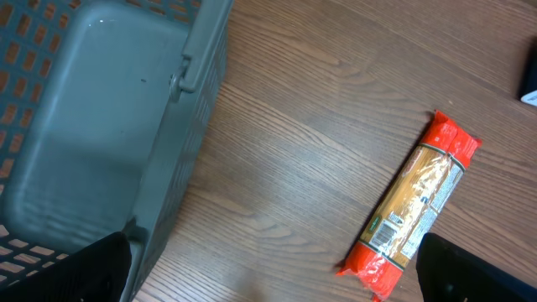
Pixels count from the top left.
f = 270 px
Sideways move to line up with the grey basket seen at <112, 64>, please.
24.0cm to the left
In the approach direction, what's the distance between the fingertips and the grey basket seen at <112, 64>?
approx. 35.8cm
In the end effector frame, what up/down move lines me up with the grey basket seen at <112, 64>?
1.1cm up
